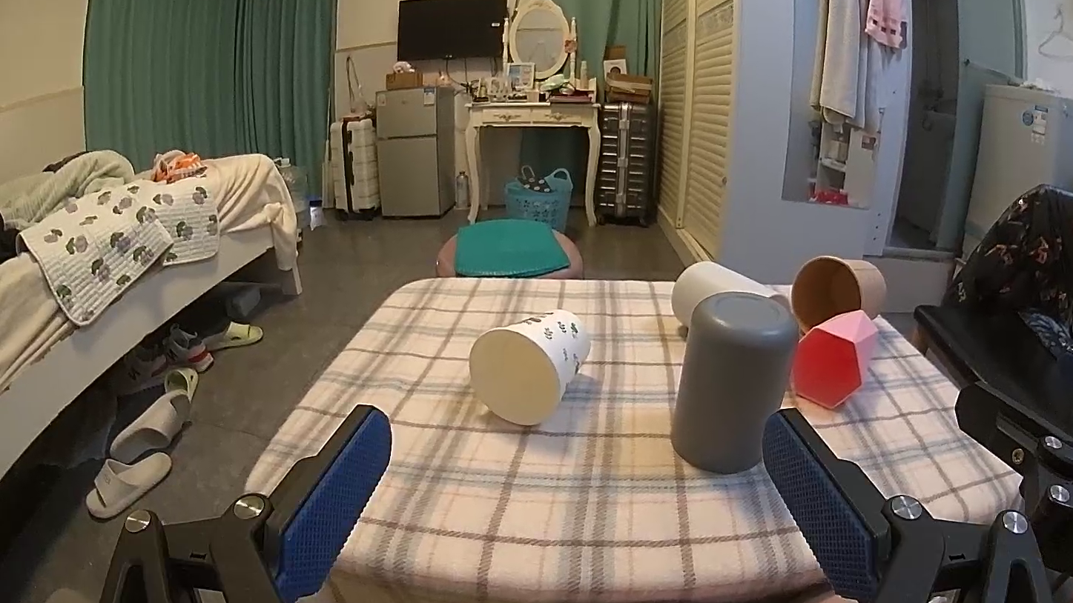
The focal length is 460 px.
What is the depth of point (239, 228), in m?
1.221
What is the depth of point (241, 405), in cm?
98.4
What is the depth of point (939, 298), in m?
1.587
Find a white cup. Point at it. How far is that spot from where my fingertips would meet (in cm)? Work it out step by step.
Where the fingertips would meet: pixel (574, 400), depth ≈ 13.1 cm
White cup: pixel (523, 364), depth ≈ 29.6 cm
Forward = object depth − fingertip depth = 29.6 − 13.1 = 16.5 cm
Right of the fingertips ≈ -3.4 cm
Down from the fingertips ≈ 2.0 cm
Straight-line distance = √(forward² + right² + down²) = √(16.5² + (-3.4)² + 2.0²) = 17.0 cm
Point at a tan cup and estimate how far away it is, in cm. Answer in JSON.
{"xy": [828, 287], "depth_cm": 44.8}
